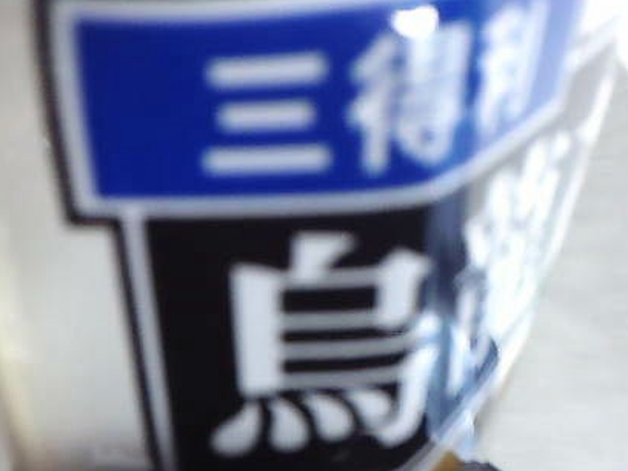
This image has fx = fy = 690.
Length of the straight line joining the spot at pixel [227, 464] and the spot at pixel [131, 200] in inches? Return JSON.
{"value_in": 0.9}
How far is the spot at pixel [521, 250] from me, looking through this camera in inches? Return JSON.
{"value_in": 7.5}
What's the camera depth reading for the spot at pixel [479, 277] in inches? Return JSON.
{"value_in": 6.5}
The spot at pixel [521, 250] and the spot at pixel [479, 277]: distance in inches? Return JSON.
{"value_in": 1.2}
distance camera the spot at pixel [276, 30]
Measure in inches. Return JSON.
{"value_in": 1.7}
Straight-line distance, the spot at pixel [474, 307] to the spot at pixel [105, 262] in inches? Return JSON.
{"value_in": 6.9}
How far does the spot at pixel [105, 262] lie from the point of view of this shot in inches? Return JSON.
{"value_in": 1.9}
